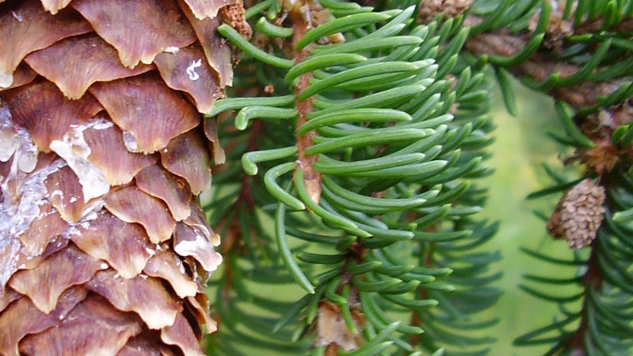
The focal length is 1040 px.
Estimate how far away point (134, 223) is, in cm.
14.4
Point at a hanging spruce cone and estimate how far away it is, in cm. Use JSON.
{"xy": [102, 157], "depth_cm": 14.4}
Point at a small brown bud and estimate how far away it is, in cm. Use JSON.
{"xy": [579, 213], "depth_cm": 17.1}
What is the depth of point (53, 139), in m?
0.145
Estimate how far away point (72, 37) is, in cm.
14.7
